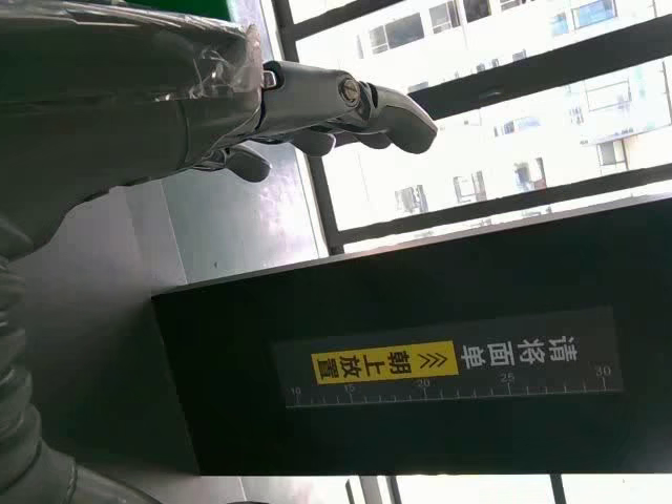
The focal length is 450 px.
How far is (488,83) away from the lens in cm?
215.7

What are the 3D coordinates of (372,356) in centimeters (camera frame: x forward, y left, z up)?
(29.2, -2.3, -6.7)

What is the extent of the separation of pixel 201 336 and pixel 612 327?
0.266 metres

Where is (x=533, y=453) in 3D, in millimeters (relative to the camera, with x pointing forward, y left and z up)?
(266, -115, -117)

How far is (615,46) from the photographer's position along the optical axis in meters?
1.978

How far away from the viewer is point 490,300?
0.263 metres

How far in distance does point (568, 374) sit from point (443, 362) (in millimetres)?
68

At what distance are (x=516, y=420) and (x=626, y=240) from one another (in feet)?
0.384

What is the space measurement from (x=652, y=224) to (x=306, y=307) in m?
0.200

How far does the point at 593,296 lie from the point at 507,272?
0.147ft

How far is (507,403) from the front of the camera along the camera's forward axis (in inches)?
10.52

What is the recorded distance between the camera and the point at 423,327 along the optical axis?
278mm

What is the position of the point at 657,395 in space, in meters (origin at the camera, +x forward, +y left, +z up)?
(0.240, -0.168, -0.075)

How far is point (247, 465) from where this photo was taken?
0.338 metres

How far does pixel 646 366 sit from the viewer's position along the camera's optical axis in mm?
240

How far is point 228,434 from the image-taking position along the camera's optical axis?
339mm

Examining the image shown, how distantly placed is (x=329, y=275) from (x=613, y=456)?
0.190 meters

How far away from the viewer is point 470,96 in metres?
2.191
